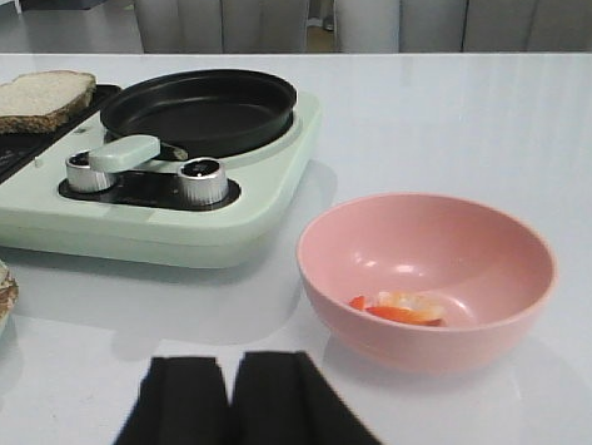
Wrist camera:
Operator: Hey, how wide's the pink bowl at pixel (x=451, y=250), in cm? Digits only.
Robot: 12.1
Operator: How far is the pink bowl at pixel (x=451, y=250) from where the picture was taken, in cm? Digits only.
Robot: 38.1
